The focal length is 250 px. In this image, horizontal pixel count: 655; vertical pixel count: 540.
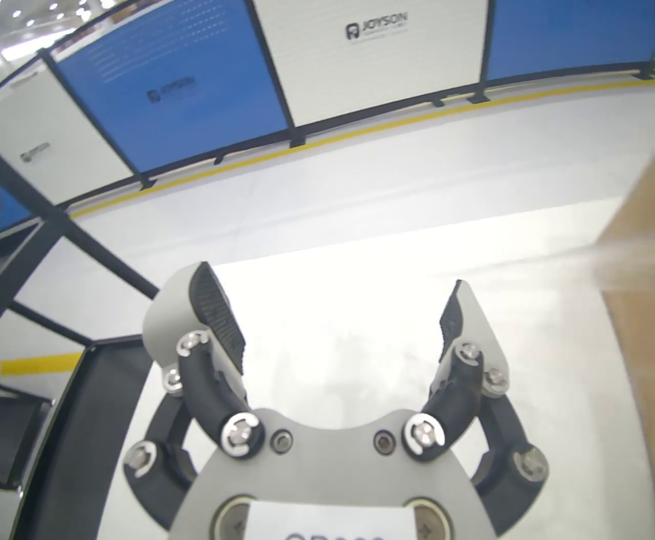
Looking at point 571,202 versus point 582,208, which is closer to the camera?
point 582,208

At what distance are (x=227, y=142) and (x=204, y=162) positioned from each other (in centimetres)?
36.0

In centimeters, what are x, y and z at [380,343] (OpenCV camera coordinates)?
(4.2, 6.4, 21.2)

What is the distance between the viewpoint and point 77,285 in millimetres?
1495

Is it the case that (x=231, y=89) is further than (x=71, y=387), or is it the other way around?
(x=231, y=89)

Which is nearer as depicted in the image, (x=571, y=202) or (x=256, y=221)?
(x=571, y=202)

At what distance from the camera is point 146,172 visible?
209.7 cm

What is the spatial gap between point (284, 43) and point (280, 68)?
0.475 feet

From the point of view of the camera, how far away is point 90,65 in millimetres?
1455

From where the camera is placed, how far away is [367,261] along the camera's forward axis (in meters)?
0.27

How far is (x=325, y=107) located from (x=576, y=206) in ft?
6.51

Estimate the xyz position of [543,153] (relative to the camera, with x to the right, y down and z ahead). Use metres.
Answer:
(1.162, -0.641, 1.273)

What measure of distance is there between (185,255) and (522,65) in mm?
2687

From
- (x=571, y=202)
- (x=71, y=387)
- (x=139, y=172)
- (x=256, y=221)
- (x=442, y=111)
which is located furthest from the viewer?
(x=139, y=172)

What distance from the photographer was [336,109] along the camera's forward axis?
6.034ft

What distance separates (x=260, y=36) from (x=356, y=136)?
2.880 ft

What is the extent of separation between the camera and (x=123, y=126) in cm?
178.9

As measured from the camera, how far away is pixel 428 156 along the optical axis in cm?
147.8

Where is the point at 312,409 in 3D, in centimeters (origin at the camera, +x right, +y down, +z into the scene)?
(-1.6, 11.3, 19.4)

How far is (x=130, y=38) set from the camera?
4.530 feet

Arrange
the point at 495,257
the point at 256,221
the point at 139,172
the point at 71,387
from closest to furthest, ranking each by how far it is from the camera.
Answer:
the point at 495,257
the point at 71,387
the point at 256,221
the point at 139,172

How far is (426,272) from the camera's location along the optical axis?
0.800 ft

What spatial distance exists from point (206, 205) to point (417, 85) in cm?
177.7
